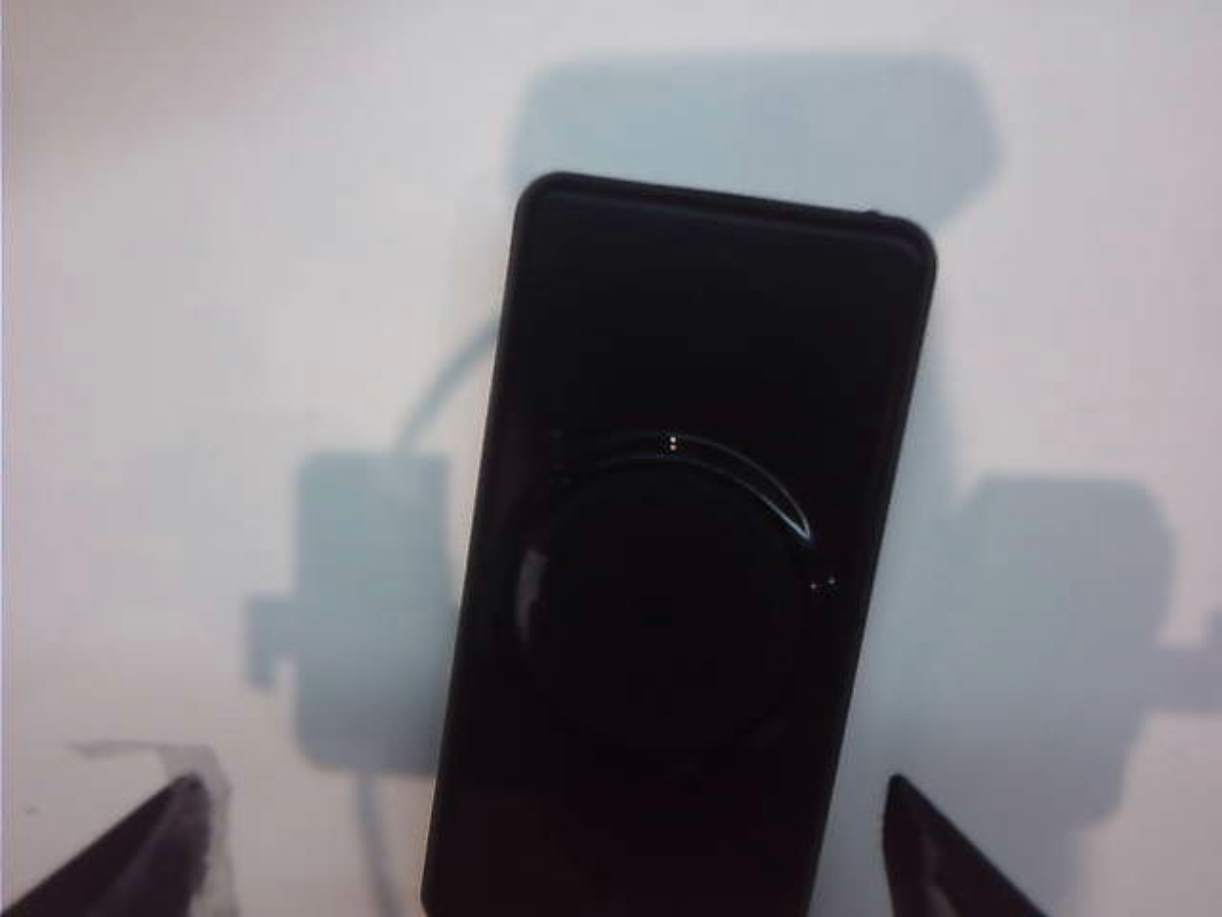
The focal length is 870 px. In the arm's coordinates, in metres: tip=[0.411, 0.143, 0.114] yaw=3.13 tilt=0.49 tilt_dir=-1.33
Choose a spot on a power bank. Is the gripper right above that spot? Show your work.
Power bank: at (688, 535)
Where the gripper would land: (616, 646)
Offset right in the image ≈ 0.013 m
Offset up in the image ≈ 0.020 m
Image right, in the arm's axes = (cos(yaw), sin(yaw)) = (cos(3.13), sin(3.13)) = (-1.000, 0.012)
Image up, in the arm's axes = (-sin(yaw), cos(yaw)) = (-0.012, -1.000)
Move = offset right × image right + offset up × image up = 0.013 × (-1.000, 0.012) + 0.020 × (-0.012, -1.000) = (-0.013, -0.020) m
Target = tip + move = (0.411, 0.143) + (-0.013, -0.020) = (0.398, 0.123) m
Distance to move = √((-0.013)² + (-0.020)²) = 0.024 m
Lined up (within 0.02 m)? 0.024 ≥ 0.02, so no
